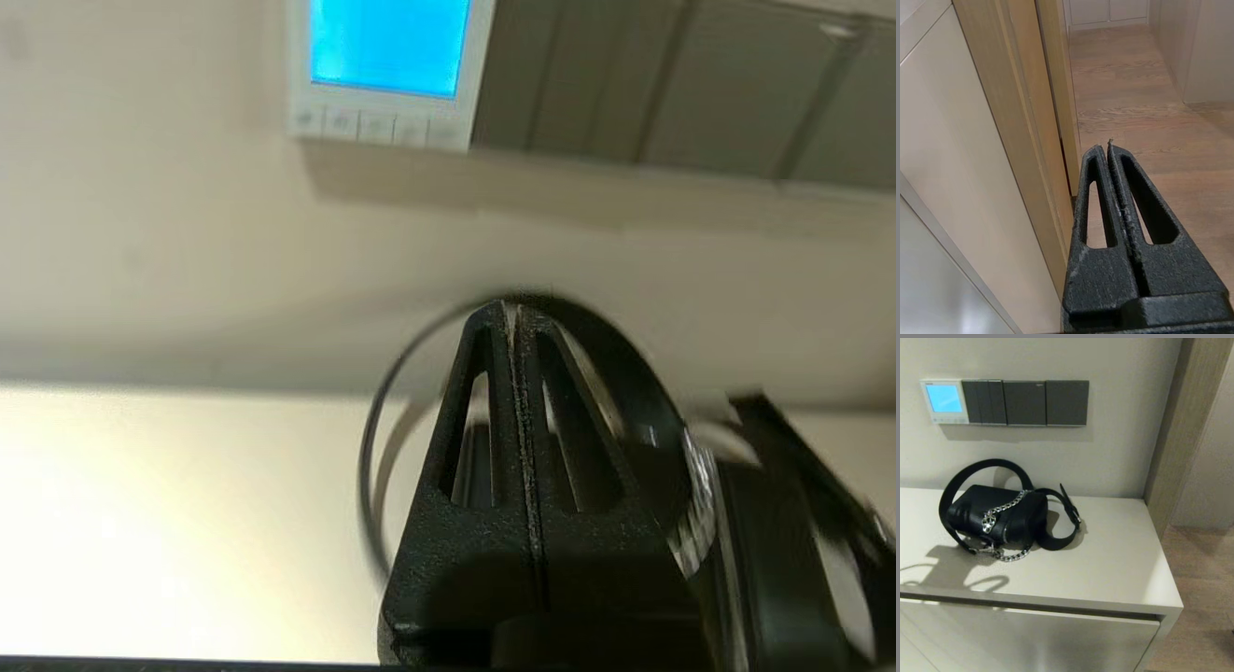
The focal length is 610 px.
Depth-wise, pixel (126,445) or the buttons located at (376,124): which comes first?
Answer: It looks like the buttons located at (376,124) is nearer.
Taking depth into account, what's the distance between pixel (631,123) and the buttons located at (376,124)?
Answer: That's roughly 12 centimeters.
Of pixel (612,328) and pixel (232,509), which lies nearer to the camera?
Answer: Pixel (232,509) is closest.
